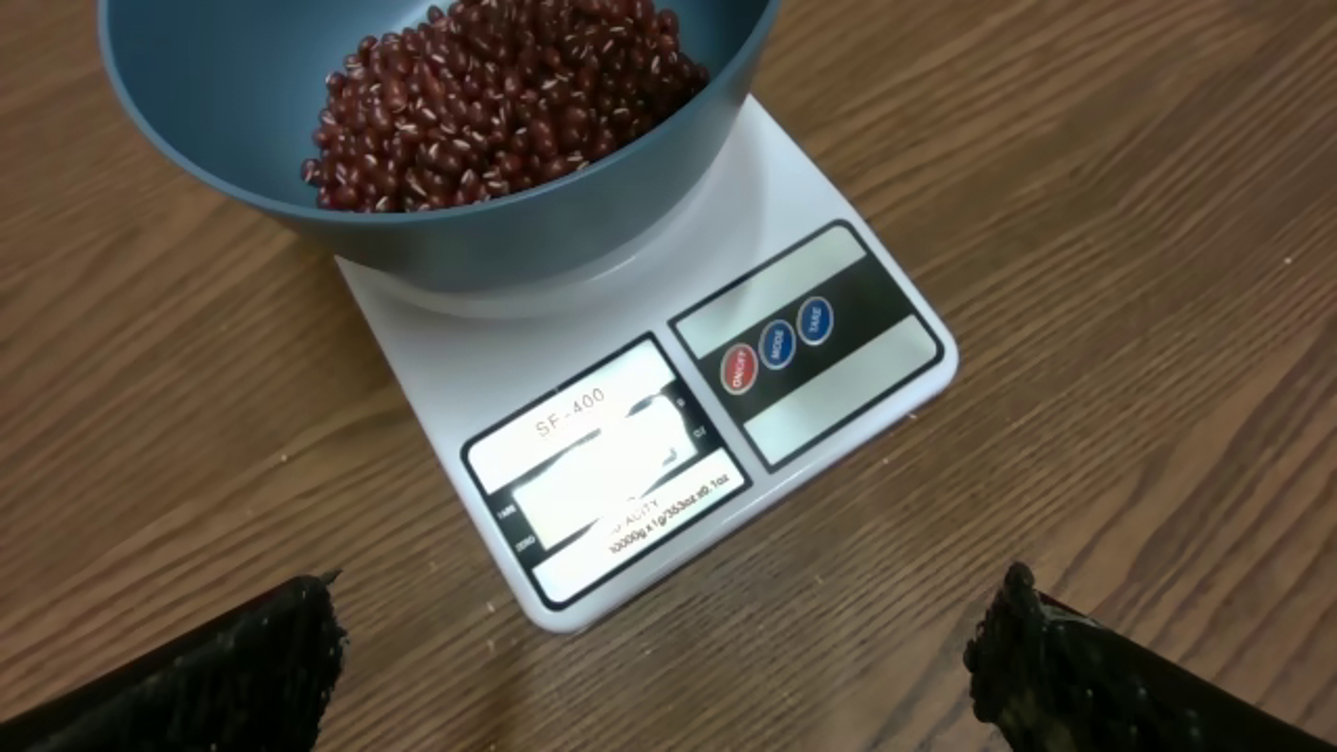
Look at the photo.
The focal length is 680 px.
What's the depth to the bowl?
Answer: 187 millimeters
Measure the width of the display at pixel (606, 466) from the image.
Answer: 67 millimeters
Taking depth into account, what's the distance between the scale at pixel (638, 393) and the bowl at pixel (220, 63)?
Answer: 149 millimeters
